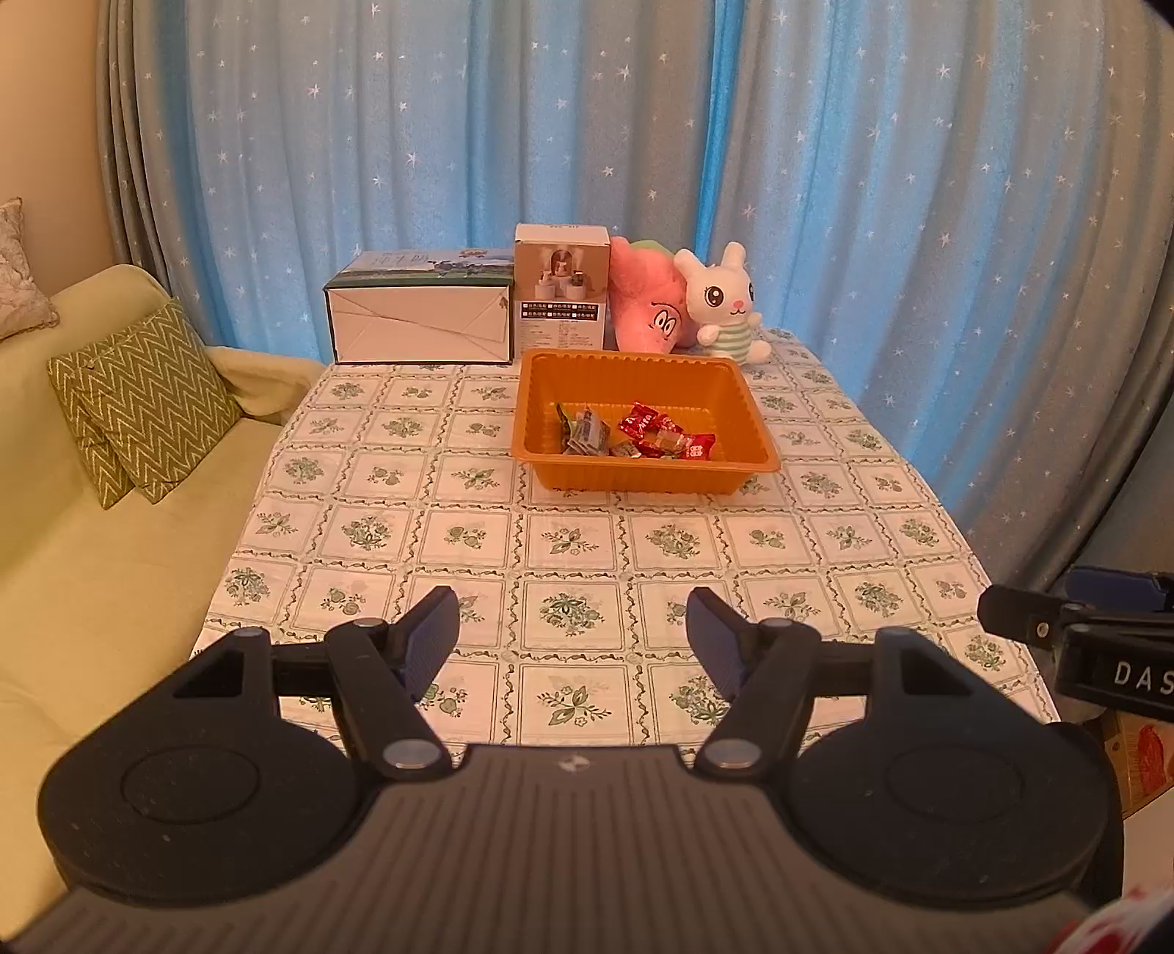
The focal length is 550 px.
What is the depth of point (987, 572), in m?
1.156
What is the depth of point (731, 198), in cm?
84.5
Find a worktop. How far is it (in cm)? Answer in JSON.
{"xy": [588, 541], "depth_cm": 52.8}
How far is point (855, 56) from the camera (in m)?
0.676
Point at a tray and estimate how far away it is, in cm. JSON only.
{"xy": [756, 431], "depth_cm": 58.1}
